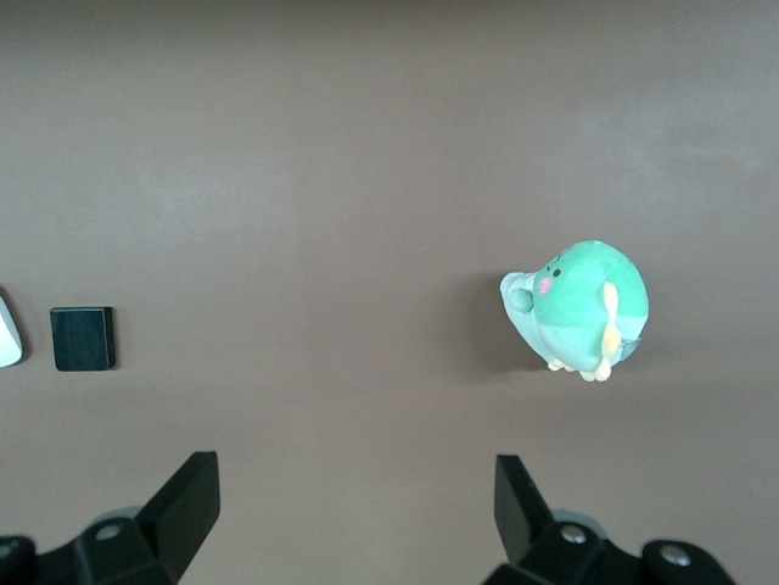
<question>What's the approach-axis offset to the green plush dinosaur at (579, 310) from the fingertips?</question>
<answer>10.5in along the approach axis.</answer>
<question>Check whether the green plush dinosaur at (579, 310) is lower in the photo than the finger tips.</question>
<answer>No.</answer>
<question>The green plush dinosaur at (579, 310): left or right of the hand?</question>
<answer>That's right.</answer>
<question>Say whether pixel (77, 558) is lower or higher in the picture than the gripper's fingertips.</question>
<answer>In the picture, pixel (77, 558) appears lower than the gripper's fingertips.</answer>
